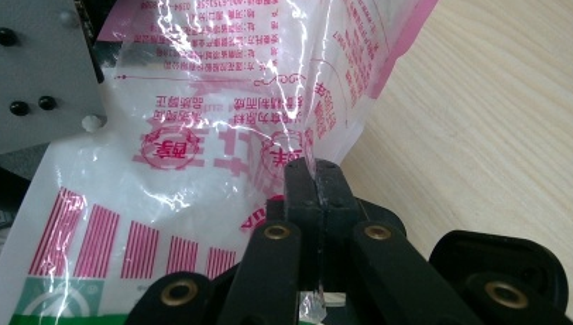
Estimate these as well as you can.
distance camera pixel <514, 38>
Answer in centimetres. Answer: 26.3
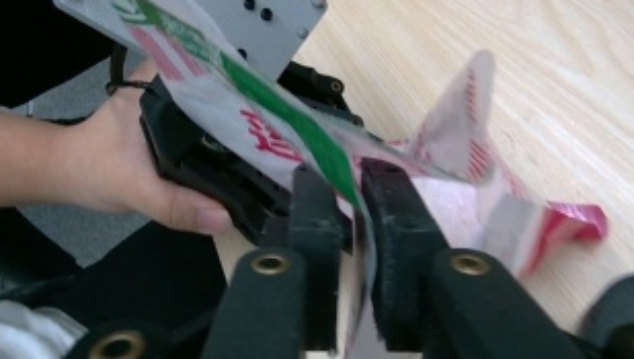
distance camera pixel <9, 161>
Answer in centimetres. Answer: 24.6
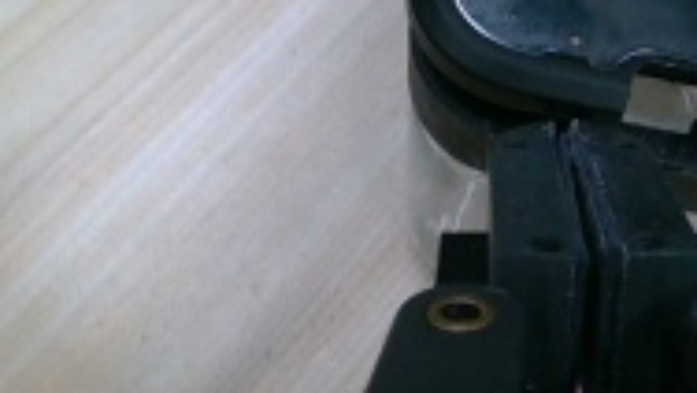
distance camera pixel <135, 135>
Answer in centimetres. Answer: 20.2
